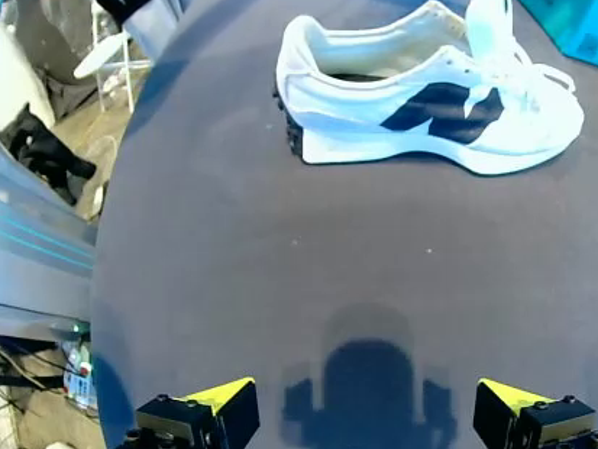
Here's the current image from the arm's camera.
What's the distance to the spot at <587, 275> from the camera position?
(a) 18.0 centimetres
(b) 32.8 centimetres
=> (a)
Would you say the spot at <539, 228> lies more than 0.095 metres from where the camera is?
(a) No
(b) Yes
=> (b)
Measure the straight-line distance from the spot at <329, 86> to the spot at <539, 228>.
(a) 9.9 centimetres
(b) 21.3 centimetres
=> (b)
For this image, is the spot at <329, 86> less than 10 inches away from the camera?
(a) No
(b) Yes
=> (b)
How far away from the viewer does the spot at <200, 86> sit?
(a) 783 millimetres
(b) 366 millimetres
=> (b)
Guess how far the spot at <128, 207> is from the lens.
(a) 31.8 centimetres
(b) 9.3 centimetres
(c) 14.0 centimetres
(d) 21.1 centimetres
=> (a)
